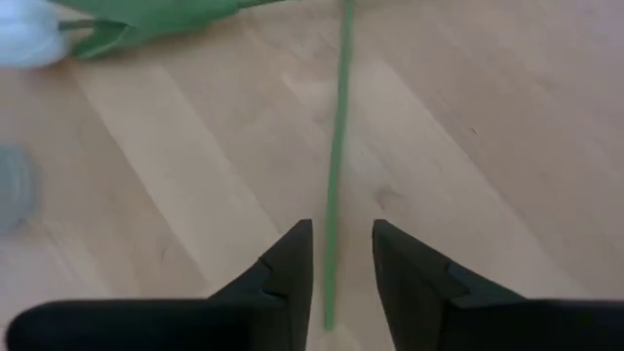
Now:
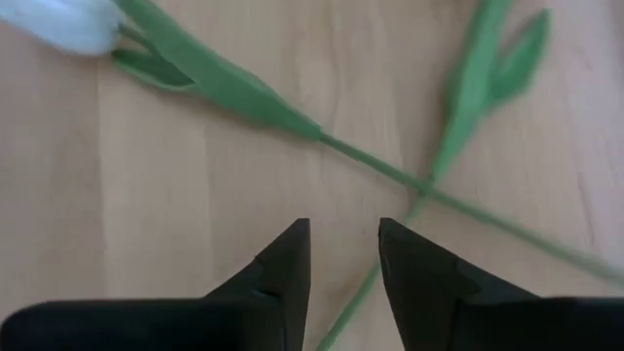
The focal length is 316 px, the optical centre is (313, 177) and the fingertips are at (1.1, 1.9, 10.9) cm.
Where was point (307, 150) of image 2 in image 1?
[242, 26]
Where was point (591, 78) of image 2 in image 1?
out of view
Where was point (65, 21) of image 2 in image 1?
[17, 40]
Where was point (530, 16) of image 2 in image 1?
out of view
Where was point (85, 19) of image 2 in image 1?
[33, 29]
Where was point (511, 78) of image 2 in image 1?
out of view
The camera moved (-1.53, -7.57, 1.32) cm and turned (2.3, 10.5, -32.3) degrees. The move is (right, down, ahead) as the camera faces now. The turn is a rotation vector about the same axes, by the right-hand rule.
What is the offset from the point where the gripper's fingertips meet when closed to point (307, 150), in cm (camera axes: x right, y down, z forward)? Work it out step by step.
Match in image 1: (242, 26)
Lens distortion: small
Without the rotation = (242, 26) rotated by (-2.3, -10.5, 32.3) degrees = (275, 6)
Disparity in y = 6 - 150 = -144 px
Pixels from centre = 6 - 177 = -171 px
Depth = (focal length * move down - pixels from centre * move ahead) / disparity = (316 * (-7.57) - (-171) * 1.32) / (-144) = (-2392.12 - (-225.72)) / (-144) = -2166.4 / (-144) = 15.0 cm
Right of the camera = (x - centre x) * depth / focal length = (307 - 313) * 15.0 / 316 = -0.3 cm
Down from the camera = (y - centre y) * depth / focal length = (150 - 177) * 15.0 / 316 = -1.3 cm
Offset = (right, down, depth) - fingertips = (-0.3, -1.3, 15.0) - (1.1, 1.9, 10.9) = (-1.4, -3.2, 4.1) cm
Between the fingers? no
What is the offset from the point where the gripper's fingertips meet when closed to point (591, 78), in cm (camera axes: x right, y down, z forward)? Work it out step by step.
Match in image 1: out of view, so can't triangulate
Estimated depth ≈ 17.4 cm
Right of the camera ≈ 15.5 cm
Down from the camera ≈ -5.5 cm
Offset = (right, down, depth) - fingertips = (15.5, -5.5, 17.4) - (1.1, 1.9, 10.9) = (14.4, -7.4, 6.5) cm
Between the fingers? no
